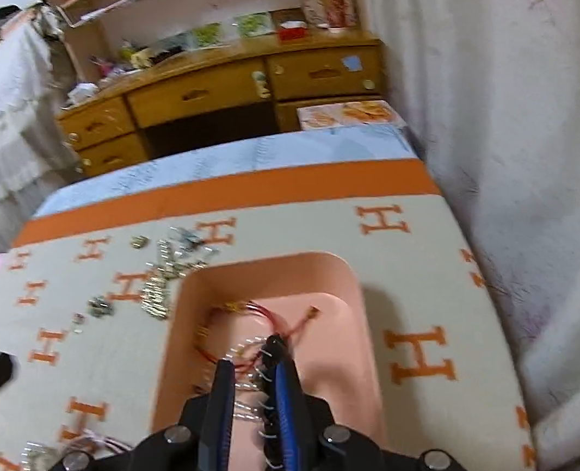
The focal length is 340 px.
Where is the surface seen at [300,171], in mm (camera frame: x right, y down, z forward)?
(13, -80, 414)

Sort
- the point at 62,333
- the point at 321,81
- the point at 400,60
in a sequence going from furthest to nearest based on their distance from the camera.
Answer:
the point at 321,81
the point at 400,60
the point at 62,333

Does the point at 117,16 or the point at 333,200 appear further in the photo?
the point at 117,16

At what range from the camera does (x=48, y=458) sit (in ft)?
0.56

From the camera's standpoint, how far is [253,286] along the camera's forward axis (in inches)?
10.07

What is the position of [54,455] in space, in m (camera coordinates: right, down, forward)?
(-0.187, 0.171, 0.172)

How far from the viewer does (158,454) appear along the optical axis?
6.0 cm

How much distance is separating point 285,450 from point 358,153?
40.6 cm

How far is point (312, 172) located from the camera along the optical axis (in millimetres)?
409

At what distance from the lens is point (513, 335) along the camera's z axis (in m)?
0.38

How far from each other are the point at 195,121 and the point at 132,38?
2.241ft

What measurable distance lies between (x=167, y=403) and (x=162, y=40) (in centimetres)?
161.6

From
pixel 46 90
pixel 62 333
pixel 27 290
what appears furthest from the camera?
pixel 46 90

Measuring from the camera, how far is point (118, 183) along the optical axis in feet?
1.66

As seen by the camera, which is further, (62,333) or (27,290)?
(27,290)

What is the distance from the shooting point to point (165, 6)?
3.912 feet

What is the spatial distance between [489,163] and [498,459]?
306 mm

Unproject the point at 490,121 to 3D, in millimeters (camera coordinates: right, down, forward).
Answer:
(223, -133, 307)

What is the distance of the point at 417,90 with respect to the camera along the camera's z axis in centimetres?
76.0

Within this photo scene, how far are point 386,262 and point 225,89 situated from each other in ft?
2.93

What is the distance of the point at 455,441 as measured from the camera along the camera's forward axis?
6.26 inches

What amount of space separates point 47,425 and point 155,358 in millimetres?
125

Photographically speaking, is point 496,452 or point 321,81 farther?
point 321,81
